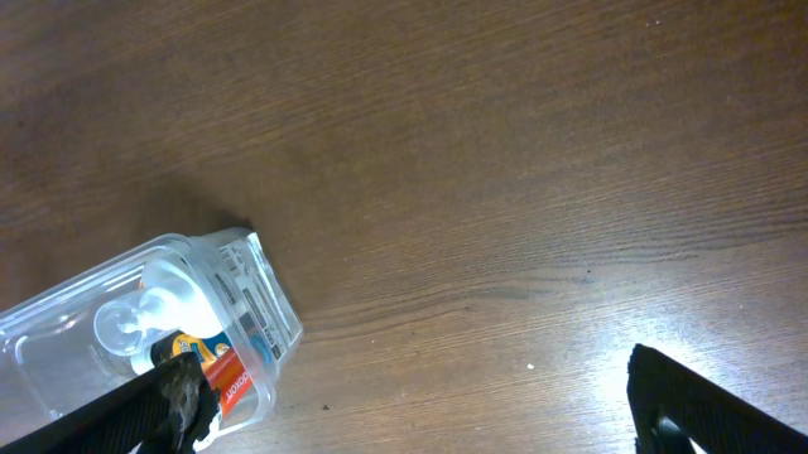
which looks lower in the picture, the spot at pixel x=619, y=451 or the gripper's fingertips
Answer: The spot at pixel x=619, y=451.
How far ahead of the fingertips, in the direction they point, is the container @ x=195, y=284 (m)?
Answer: 0.136 m.
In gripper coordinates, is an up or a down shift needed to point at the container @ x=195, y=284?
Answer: Down.
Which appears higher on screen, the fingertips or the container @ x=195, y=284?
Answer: The container @ x=195, y=284.
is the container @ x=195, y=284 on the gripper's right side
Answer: No.
